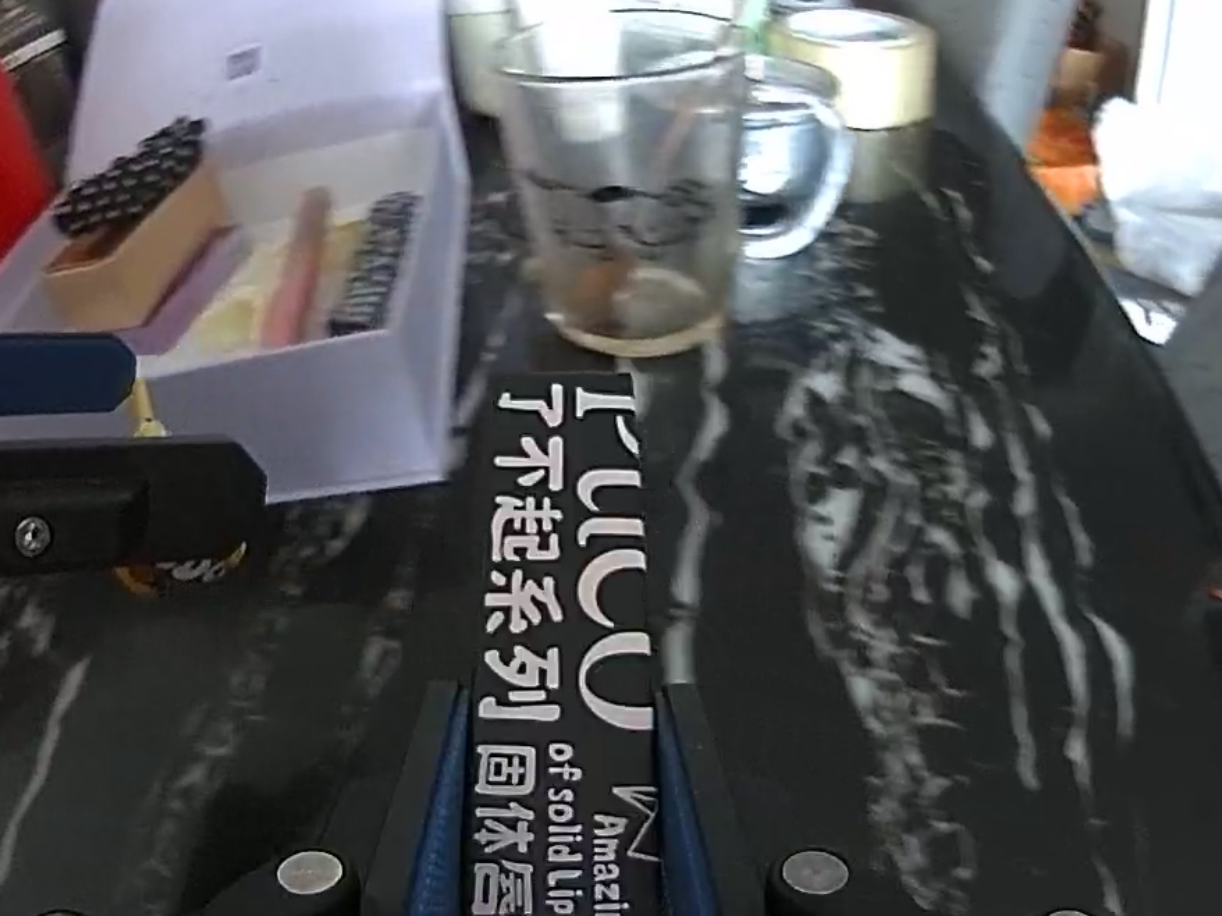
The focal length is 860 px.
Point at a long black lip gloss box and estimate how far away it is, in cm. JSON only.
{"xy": [561, 646], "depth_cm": 12.0}
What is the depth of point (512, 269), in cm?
36.8
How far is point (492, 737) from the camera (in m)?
0.111
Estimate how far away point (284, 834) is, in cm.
19.4
